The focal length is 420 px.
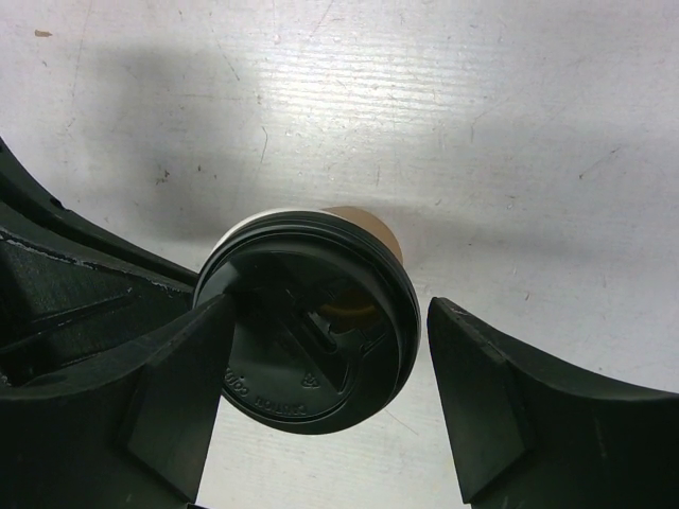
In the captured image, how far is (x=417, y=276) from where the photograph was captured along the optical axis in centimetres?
24.2

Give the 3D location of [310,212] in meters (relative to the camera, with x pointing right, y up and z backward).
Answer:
(-0.010, 0.014, -0.149)

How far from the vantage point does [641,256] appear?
8.33 inches

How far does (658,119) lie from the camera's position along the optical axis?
0.194 metres

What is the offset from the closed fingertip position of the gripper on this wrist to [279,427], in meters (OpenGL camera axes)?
(-0.019, -0.049, -0.011)

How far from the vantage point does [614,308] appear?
222 mm

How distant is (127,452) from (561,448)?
73 mm

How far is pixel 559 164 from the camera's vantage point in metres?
0.209

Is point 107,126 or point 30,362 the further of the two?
point 107,126

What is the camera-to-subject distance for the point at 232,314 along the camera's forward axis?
149 mm

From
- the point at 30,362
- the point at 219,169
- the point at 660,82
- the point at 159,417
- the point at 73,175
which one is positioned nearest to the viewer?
the point at 159,417

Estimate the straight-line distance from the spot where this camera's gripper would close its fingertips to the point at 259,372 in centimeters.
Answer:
3.7

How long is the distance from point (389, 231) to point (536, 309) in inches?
3.63

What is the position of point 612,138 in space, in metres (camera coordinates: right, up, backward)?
(0.134, 0.056, -0.200)

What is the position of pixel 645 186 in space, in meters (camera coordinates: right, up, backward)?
(0.151, 0.033, -0.203)

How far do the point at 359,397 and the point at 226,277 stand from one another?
0.063 m

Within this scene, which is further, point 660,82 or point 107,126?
point 107,126

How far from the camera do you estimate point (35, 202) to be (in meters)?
0.165

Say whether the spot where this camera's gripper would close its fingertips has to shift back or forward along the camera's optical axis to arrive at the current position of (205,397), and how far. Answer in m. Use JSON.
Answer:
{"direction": "back", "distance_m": 0.031}

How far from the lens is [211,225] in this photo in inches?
10.40

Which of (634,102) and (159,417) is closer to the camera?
(159,417)

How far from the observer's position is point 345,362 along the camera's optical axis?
5.70 inches

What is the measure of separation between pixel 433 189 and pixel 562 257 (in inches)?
3.05

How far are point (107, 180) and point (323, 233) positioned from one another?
20.0cm

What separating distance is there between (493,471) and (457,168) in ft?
0.538

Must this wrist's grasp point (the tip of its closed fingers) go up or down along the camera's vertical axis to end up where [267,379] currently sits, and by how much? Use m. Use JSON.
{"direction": "down", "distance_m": 0.028}

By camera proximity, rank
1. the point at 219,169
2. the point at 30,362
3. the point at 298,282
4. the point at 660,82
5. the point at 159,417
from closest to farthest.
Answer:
1. the point at 159,417
2. the point at 298,282
3. the point at 30,362
4. the point at 660,82
5. the point at 219,169
